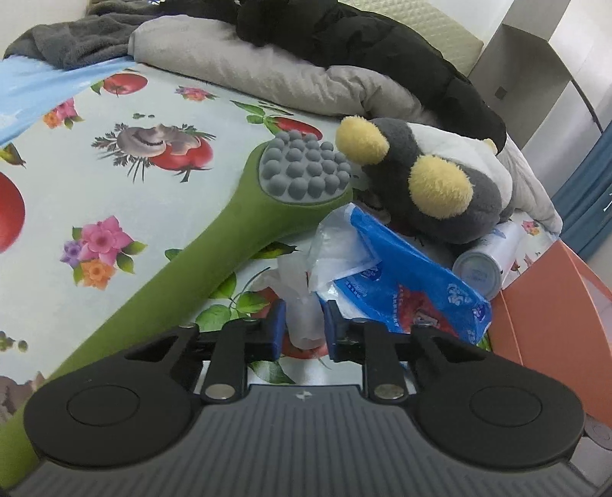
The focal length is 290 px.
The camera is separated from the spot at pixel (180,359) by 7 centimeters.
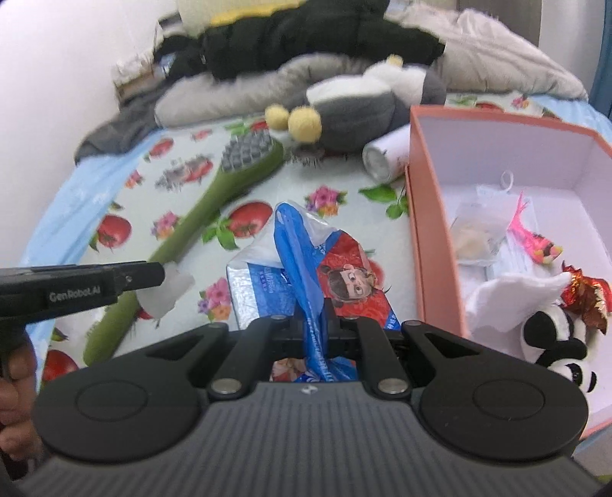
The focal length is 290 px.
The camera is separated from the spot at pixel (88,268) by 11 centimeters.
